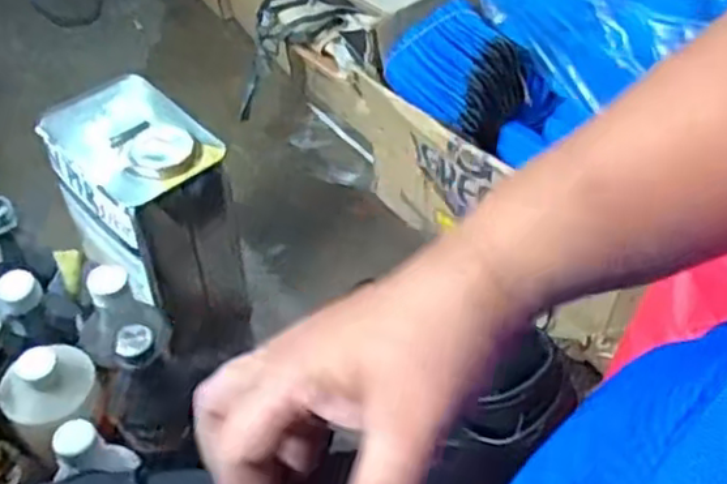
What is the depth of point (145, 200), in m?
0.79
